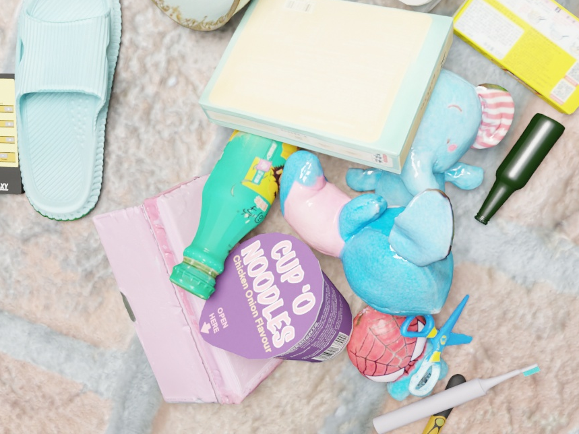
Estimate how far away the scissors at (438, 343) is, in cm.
64.5
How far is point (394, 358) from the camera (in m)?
0.64
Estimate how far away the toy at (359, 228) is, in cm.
57.1
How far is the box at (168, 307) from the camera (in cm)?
67.7
